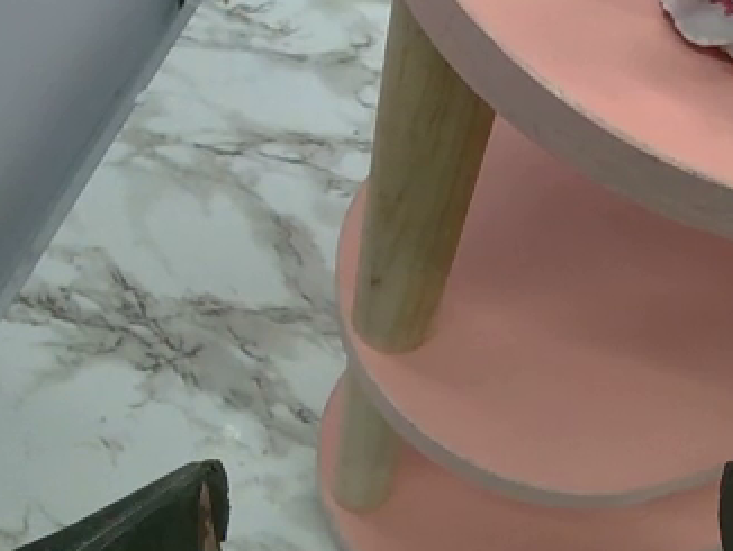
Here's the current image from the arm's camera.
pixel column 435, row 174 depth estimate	243 millimeters.
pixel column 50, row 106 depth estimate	598 millimeters.
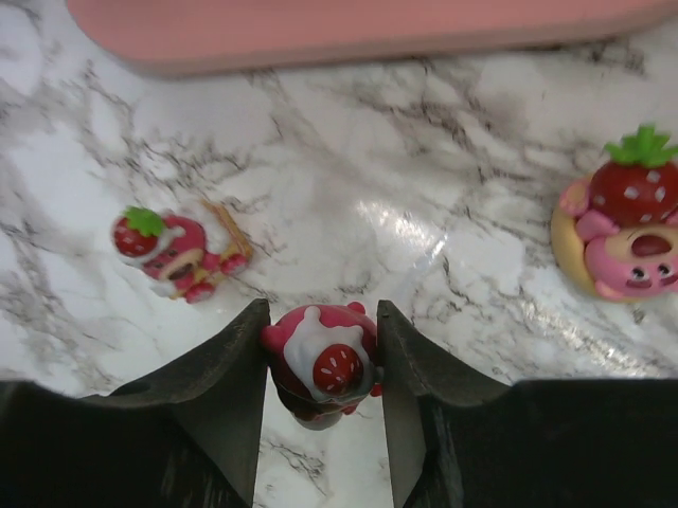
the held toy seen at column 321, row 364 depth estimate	112 millimeters.
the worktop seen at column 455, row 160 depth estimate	222 millimeters.
